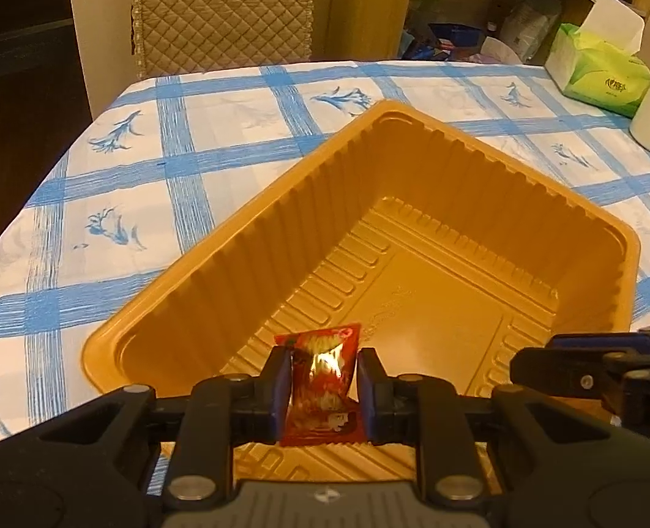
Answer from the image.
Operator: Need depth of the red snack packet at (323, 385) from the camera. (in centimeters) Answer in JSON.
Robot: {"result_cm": 14.5}
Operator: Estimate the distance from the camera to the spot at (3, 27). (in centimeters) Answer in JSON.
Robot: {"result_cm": 198.7}
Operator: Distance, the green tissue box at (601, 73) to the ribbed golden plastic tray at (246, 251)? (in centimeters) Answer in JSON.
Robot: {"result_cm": 53.7}
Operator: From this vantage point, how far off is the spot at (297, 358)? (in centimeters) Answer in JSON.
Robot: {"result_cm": 15.1}
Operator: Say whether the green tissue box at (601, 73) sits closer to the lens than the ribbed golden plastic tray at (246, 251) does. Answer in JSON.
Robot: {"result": false}
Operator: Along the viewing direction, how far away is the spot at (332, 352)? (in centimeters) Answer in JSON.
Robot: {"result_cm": 15.3}
